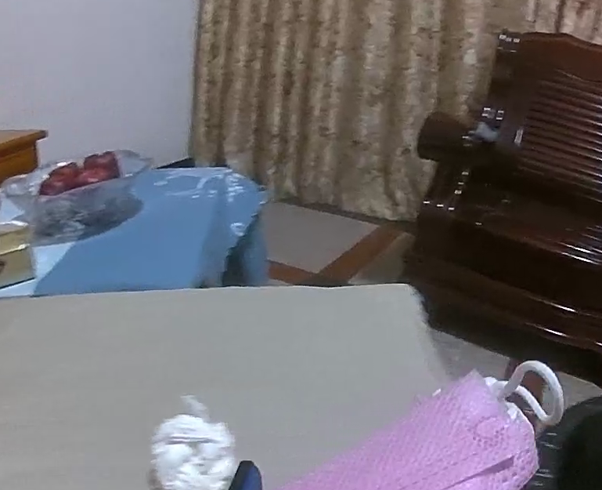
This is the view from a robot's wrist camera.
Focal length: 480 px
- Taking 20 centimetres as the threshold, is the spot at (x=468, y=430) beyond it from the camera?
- No
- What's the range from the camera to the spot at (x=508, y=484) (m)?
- 0.082 metres
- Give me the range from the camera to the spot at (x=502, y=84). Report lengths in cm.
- 161.8 centimetres
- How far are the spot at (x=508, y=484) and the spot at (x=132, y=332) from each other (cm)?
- 45.1 centimetres
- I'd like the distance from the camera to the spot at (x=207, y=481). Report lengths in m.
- 0.286 metres
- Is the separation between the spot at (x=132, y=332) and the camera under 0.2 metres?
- No
